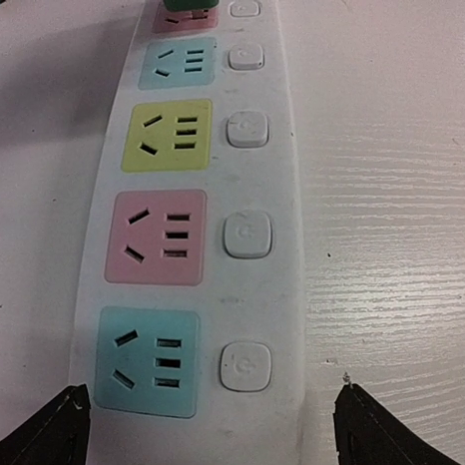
Getting the TCP in line with the light blue socket located at (141, 378) takes 2.2 cm to the left and 0.4 cm up.
The axial distance from the jaws to the light blue socket located at (141, 378) is 0.8 cm.
